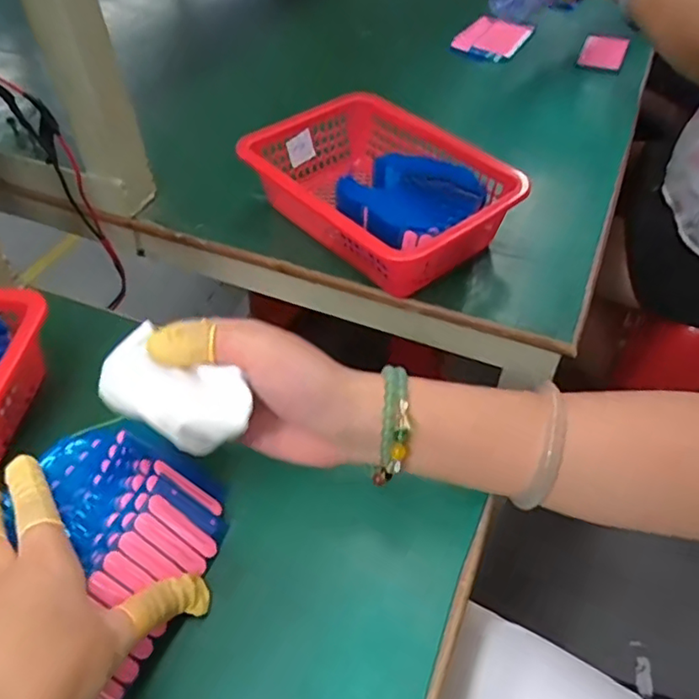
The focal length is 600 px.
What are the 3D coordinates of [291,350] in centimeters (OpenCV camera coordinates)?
(-3.0, 0.1, 31.3)

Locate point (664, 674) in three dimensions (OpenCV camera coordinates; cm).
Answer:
(49.1, 50.7, 93.4)

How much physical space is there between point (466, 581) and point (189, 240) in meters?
0.372

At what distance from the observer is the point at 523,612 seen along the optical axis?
1.004m

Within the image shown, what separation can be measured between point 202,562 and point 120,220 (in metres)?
0.347

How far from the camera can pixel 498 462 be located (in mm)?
327

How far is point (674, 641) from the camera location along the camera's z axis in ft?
3.081

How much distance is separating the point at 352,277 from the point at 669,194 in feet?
1.697

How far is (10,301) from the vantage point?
1.318 feet

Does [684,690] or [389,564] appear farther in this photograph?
[684,690]

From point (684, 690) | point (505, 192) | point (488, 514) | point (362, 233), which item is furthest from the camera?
point (684, 690)

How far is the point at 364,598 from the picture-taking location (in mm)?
350

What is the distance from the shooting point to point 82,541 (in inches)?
12.12

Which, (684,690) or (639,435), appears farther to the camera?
(684,690)

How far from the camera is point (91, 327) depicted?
47.0cm

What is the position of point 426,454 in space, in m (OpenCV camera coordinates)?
(0.042, 0.056, 0.323)

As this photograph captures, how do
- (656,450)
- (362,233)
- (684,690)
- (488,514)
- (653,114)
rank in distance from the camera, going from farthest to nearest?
1. (653,114)
2. (684,690)
3. (362,233)
4. (488,514)
5. (656,450)

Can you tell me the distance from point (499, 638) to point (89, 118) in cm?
51.0

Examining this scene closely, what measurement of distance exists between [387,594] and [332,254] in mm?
281

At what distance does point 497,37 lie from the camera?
2.667ft

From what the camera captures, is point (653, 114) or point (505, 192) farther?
point (653, 114)

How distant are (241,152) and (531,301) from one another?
28.2cm

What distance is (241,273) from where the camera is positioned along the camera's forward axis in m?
0.556
